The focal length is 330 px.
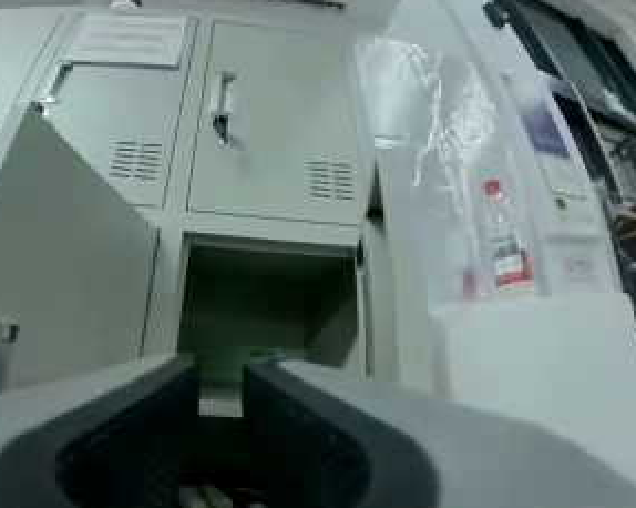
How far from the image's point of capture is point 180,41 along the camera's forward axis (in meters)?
0.493

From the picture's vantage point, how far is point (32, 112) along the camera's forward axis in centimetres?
15.8

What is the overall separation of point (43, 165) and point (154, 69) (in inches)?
15.25

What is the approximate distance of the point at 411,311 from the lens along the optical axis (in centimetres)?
22.2

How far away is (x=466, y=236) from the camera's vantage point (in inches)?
24.95

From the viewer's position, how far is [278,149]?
0.490 metres

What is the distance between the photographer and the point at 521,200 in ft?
2.181

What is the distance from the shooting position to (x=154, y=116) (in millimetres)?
437

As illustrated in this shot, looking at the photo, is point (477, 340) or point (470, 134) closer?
point (477, 340)

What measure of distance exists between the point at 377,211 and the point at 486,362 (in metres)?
0.243

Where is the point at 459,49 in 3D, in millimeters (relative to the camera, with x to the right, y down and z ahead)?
(800, -1010, 1572)

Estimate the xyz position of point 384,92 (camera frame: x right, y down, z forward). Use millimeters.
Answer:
(162, -349, 704)

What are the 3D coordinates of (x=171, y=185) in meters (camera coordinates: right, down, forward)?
(-0.197, -0.091, 0.418)

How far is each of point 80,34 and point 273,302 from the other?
0.726m

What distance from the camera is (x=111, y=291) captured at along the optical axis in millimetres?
290

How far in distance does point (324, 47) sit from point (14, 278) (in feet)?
2.133

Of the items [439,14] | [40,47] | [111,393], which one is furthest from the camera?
[439,14]

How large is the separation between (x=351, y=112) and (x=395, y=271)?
1.378ft

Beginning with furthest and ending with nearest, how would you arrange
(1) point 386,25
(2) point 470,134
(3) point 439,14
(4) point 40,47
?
(3) point 439,14, (1) point 386,25, (2) point 470,134, (4) point 40,47

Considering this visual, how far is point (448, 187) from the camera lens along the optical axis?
2.164 feet

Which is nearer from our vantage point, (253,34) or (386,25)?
(253,34)

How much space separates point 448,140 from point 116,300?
69.8 centimetres

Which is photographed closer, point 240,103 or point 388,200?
point 388,200
